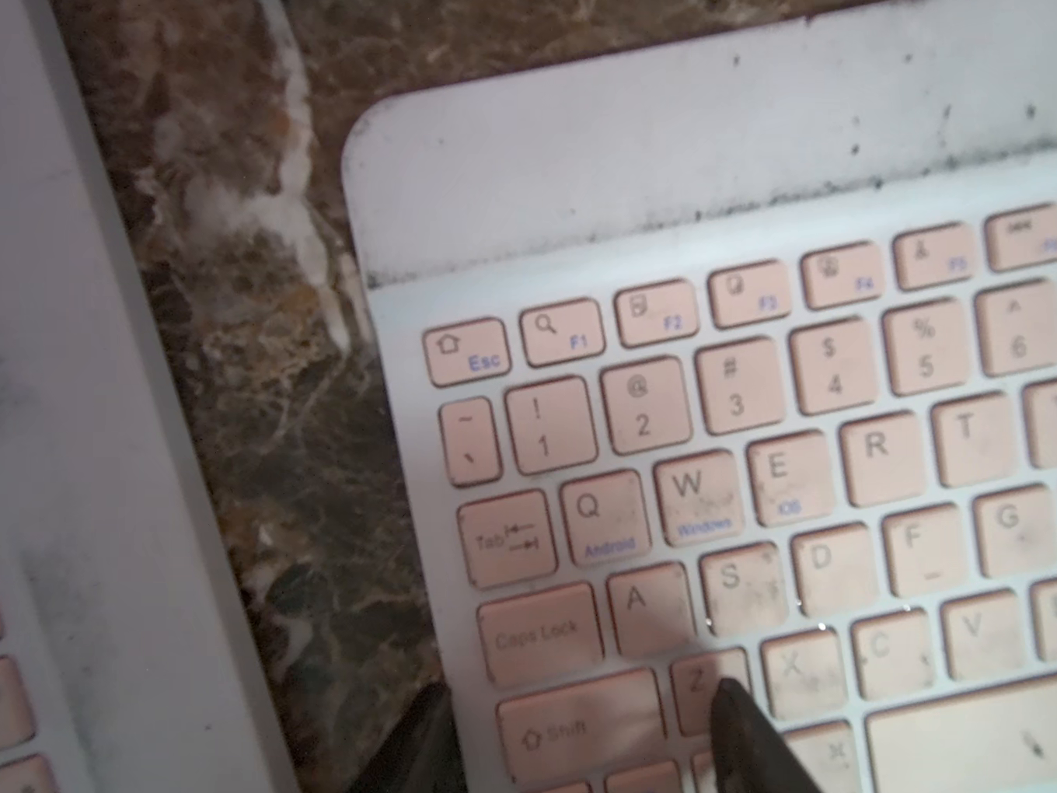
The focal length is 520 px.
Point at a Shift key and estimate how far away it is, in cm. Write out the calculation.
Position in the image: (584, 725)
Endpoints: (503, 746), (660, 708)
Span in pixels = √((660 − 503)² + (746 − 708)²) = 162 px
Real span ≈ 2.7 cm
Distance = focal length × real span / span in pixels = 520 × 2.7 / 162 = 8.7 cm
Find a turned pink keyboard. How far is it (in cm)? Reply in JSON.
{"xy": [930, 476], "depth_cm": 8.9}
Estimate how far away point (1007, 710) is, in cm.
9.2
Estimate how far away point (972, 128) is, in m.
0.090
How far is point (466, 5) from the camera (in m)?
0.090
